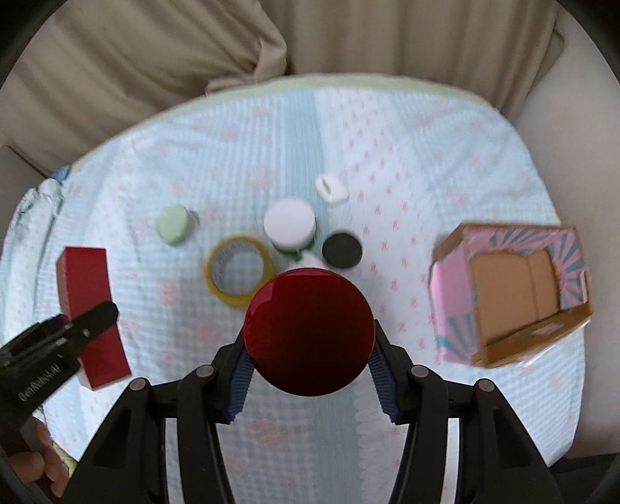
Is an open pink box visible?
=> Yes.
Point to the red-lidded jar, then give the depth in inches.
=> x=309, y=333, 3.3 inches
